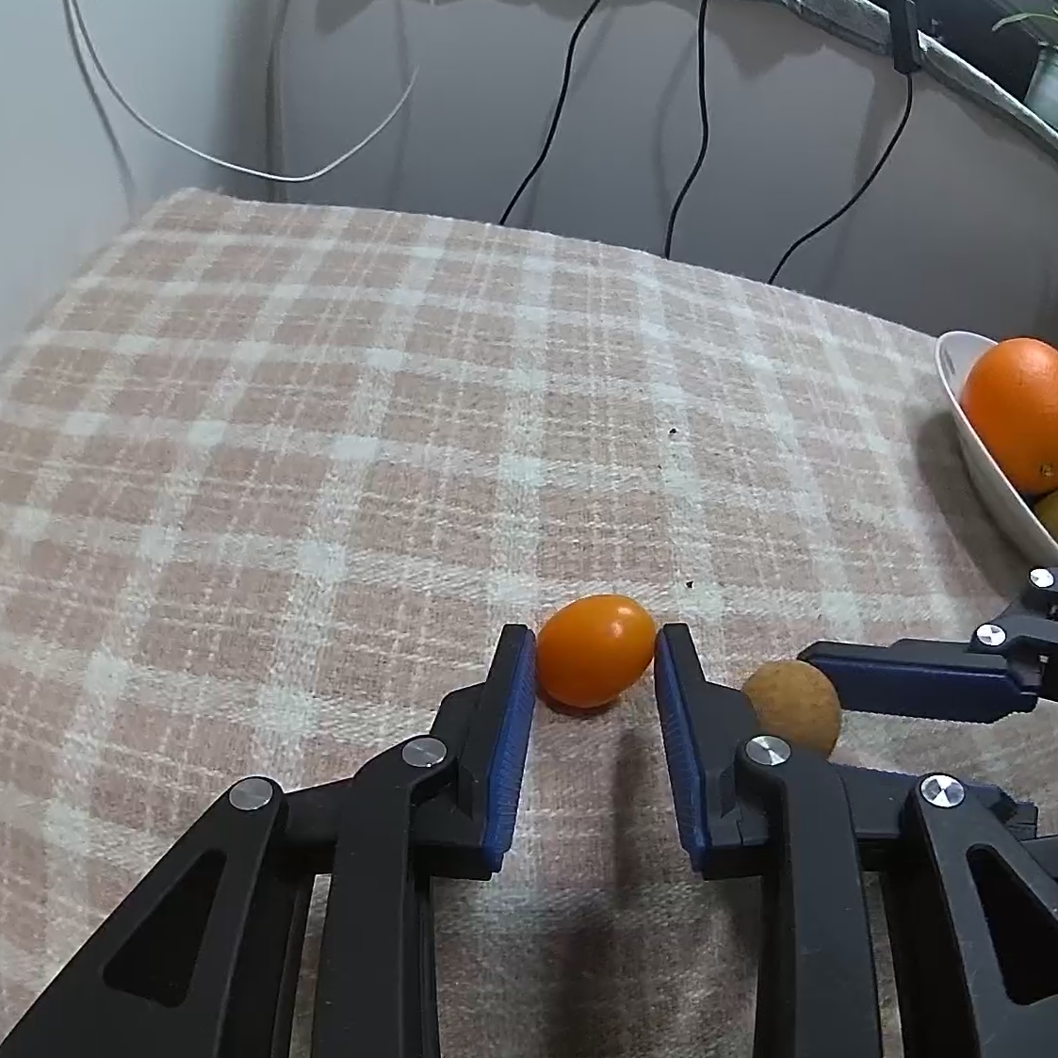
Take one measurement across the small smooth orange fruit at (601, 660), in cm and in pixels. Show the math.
Real span ≈ 2.2 cm
Edges: (554, 614), (629, 688)
Span in pixels = sqrt((629 - 554)^2 + (688 - 614)^2) = 105 px
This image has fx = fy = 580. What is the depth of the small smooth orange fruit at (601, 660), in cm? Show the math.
Depth = focal length * real span / span in pixels = 580 * 2.2 / 105 = 12.2 cm
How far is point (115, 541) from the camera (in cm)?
11.3
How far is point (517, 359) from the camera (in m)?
0.193
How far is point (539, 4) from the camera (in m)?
0.292
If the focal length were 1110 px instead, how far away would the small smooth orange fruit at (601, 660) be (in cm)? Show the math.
Depth = focal length * real span / span in pixels = 1110 * 2.2 / 105 = 23.3 cm
